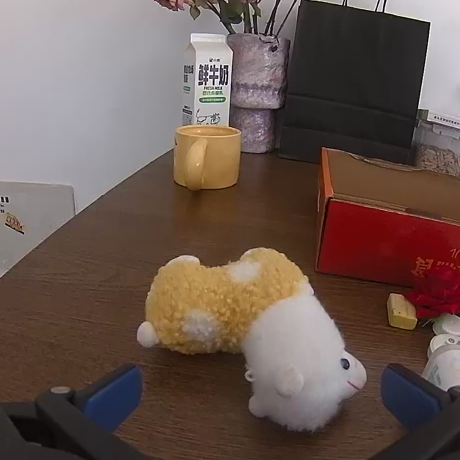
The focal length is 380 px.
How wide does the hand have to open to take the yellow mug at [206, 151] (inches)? 3.6
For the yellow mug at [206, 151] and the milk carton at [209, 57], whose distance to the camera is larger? milk carton
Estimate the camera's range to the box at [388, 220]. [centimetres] 29.9
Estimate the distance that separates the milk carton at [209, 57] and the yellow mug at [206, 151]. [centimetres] 24.5
